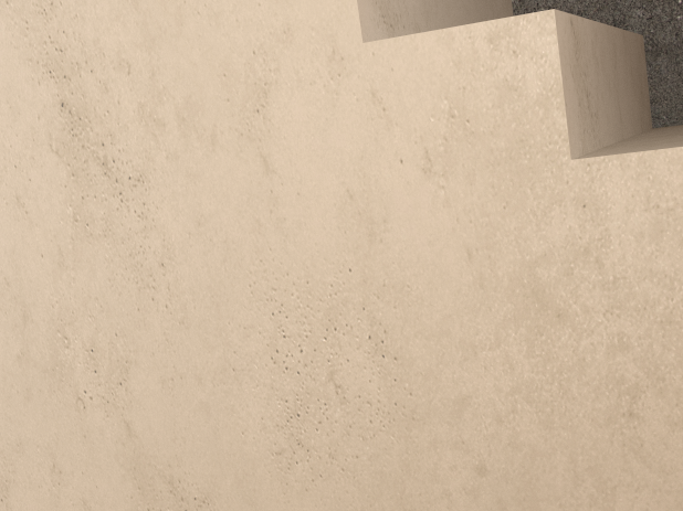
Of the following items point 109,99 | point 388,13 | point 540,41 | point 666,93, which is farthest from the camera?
point 666,93

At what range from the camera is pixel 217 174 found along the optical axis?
1.39 metres

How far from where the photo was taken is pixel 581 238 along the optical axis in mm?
1189

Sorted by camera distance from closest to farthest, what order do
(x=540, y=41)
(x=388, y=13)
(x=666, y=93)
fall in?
(x=540, y=41) < (x=388, y=13) < (x=666, y=93)

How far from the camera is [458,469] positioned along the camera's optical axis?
131 cm

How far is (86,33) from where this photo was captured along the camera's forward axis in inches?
56.6

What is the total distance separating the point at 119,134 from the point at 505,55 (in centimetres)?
58

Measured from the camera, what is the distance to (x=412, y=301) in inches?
51.0

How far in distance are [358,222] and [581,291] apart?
0.31 metres

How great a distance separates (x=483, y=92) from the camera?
121 cm

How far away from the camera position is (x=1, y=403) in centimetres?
163

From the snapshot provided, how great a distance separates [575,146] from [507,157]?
0.09 meters

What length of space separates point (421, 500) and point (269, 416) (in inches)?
9.9

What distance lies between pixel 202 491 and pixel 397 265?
0.49 metres

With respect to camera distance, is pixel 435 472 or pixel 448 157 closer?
pixel 448 157

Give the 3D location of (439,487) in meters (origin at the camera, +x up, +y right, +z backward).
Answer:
(-0.32, 0.13, -1.33)

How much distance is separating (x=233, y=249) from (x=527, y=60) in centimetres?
49

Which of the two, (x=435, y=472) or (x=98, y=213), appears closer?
(x=435, y=472)

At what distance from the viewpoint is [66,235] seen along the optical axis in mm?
1514

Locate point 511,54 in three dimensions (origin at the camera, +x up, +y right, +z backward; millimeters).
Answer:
(245, 206, -1187)

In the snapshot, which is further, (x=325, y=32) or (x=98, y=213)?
(x=98, y=213)

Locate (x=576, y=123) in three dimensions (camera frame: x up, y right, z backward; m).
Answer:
(0.17, 0.30, -1.22)

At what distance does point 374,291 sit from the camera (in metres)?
1.32
